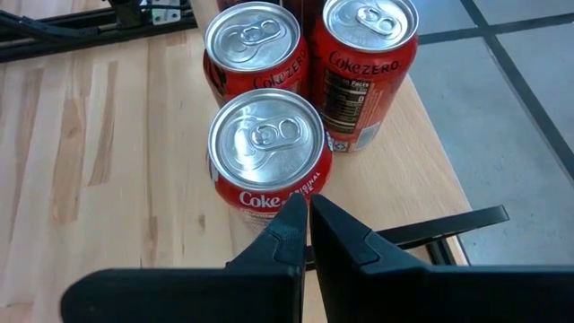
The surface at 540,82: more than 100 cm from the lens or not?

yes

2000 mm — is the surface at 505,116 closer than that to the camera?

yes

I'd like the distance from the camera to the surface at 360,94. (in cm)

It's about 17.8 cm away.

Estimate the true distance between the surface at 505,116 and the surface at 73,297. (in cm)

My estimate is 171.4 cm.

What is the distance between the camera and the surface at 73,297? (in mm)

34 mm or so.

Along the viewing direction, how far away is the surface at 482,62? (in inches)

Its depth is about 59.1 in.

